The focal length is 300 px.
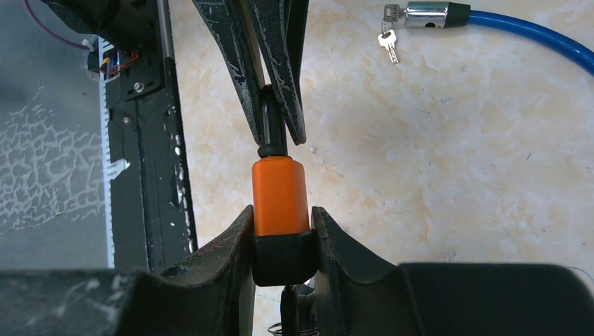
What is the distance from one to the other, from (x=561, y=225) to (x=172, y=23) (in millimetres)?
528

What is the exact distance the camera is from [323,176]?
33.2cm

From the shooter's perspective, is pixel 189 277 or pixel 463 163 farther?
pixel 463 163

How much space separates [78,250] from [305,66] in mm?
393

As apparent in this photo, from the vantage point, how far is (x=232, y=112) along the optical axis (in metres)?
0.384

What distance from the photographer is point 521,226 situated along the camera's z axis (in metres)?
0.267

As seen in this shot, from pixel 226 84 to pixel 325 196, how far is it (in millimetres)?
198

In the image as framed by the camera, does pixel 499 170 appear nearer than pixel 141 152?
Yes

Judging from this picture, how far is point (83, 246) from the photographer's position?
41.2cm

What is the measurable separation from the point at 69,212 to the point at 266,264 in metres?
0.464

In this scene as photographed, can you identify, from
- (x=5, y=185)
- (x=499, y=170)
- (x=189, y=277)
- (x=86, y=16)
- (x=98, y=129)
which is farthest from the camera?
(x=5, y=185)

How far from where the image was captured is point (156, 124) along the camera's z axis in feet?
1.365

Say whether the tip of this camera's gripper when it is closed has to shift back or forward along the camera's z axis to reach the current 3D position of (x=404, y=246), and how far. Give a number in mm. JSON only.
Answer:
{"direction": "forward", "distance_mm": 145}

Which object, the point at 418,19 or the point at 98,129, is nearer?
the point at 418,19

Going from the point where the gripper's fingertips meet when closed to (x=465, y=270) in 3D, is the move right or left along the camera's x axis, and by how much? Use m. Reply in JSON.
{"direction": "right", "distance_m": 0.023}

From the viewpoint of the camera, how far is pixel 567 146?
268 mm

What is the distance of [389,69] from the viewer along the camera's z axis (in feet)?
1.090

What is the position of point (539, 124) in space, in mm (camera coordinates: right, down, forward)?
(225, -43, 278)

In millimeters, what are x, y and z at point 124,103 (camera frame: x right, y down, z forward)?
(-251, -96, 437)

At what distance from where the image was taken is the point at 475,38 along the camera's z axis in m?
0.310

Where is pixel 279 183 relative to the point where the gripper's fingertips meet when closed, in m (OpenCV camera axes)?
(-0.002, -0.016, -0.049)

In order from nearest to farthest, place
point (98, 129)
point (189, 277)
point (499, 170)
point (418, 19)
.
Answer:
point (189, 277), point (499, 170), point (418, 19), point (98, 129)

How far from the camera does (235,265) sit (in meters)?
0.077

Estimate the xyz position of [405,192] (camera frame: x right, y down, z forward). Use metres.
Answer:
(0.109, 0.023, 0.303)

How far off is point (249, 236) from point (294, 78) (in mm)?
60

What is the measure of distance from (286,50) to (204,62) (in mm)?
351

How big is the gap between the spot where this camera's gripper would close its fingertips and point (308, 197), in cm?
18.5
